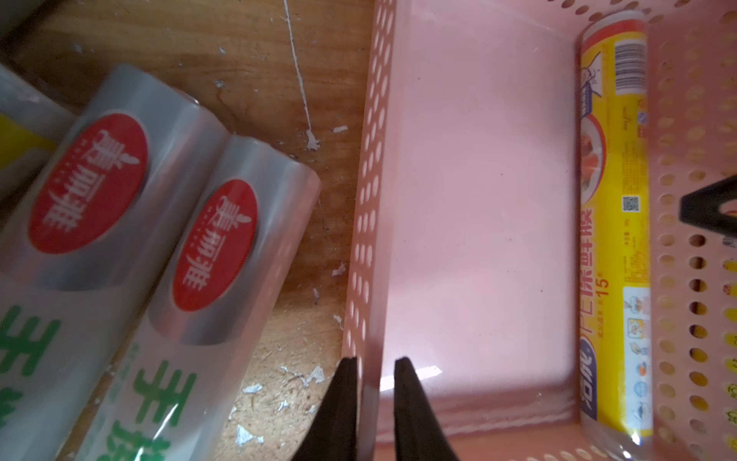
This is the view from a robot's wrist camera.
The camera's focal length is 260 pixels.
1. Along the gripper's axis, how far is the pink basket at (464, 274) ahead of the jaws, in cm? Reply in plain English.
About 8.4 centimetres.
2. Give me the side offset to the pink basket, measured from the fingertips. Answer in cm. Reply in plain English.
6.6 centimetres to the right.
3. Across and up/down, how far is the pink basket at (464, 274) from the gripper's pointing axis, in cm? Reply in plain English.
The gripper should go 6.6 centimetres to the right and 2.2 centimetres down.
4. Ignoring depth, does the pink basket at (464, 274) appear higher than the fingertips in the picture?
Yes.
